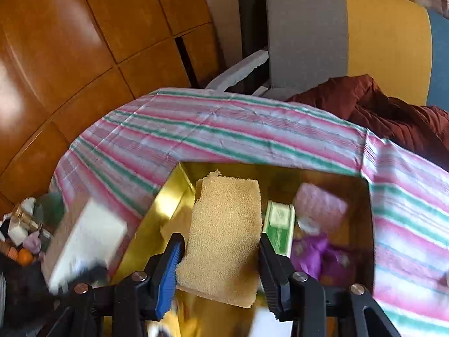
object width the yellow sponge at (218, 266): 3.8 cm
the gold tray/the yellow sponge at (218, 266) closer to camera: The yellow sponge
